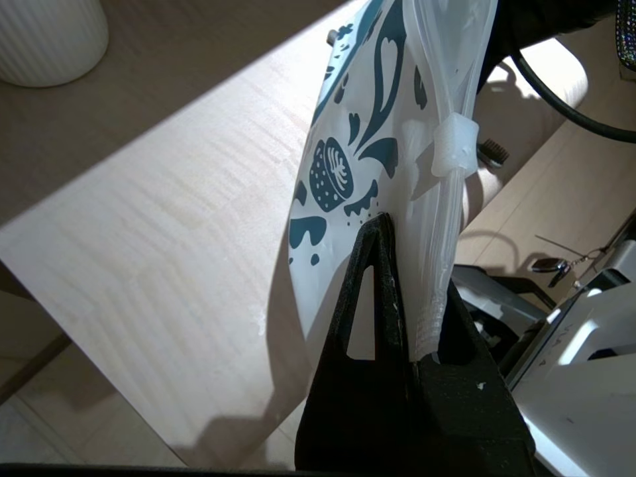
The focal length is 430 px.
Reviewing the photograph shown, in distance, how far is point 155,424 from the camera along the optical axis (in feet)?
0.861

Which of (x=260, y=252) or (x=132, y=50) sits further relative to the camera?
(x=132, y=50)

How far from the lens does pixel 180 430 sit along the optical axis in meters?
0.264

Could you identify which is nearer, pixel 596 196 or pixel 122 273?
pixel 122 273

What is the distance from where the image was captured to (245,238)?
0.978 feet

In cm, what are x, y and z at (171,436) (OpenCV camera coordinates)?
(-8.7, 11.9, 26.2)

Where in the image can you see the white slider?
(456, 142)

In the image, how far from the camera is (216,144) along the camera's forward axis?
1.038 feet

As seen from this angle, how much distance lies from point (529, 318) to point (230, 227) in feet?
2.440

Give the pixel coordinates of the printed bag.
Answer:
[361, 132]

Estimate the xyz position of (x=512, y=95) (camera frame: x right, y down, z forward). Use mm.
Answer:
(170, -125, 364)

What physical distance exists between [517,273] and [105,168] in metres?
1.093

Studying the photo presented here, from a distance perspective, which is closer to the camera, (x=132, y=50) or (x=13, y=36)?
(x=13, y=36)

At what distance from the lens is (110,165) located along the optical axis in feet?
0.991

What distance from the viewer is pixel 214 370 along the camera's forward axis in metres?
0.275

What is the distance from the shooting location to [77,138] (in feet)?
1.000

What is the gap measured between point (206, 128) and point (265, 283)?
12.2 cm

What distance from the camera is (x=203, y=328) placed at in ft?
0.917

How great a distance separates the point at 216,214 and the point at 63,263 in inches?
3.81
